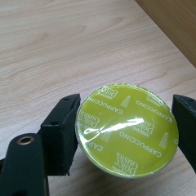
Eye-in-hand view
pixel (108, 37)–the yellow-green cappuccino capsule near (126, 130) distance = 6 inches
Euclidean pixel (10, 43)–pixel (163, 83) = 6 inches
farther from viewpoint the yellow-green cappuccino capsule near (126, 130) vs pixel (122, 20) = pixel (122, 20)
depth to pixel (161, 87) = 6 inches
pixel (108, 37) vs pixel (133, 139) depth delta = 5 inches
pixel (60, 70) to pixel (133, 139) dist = 5 inches
